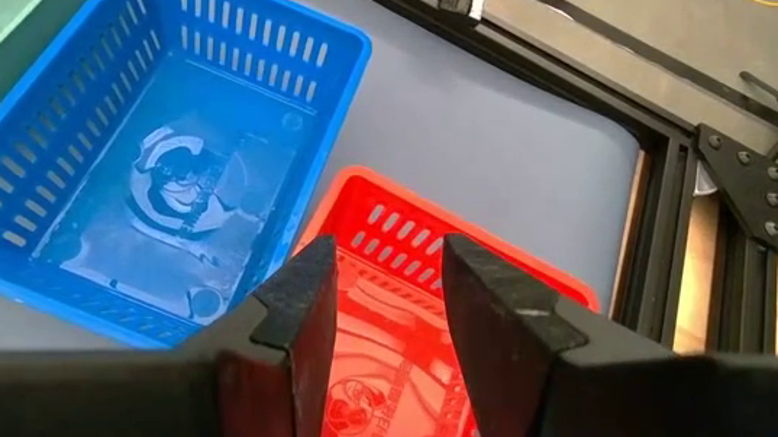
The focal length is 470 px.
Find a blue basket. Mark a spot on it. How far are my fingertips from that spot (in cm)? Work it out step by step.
Where the fingertips would meet: pixel (394, 259), depth: about 10.9 cm
Blue basket: pixel (112, 209), depth: about 21.1 cm
Forward = object depth - fingertip depth = 21.1 - 10.9 = 10.2 cm
Right of the fingertips: about -11.6 cm
Down from the fingertips: about -0.5 cm
Distance = sqrt(forward^2 + right^2 + down^2) = sqrt(10.2^2 + (-11.6)^2 + (-0.5)^2) = 15.5 cm
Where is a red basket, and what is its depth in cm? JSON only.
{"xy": [396, 397], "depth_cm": 20.4}
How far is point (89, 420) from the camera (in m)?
0.036
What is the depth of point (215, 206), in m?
0.221
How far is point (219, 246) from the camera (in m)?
0.214
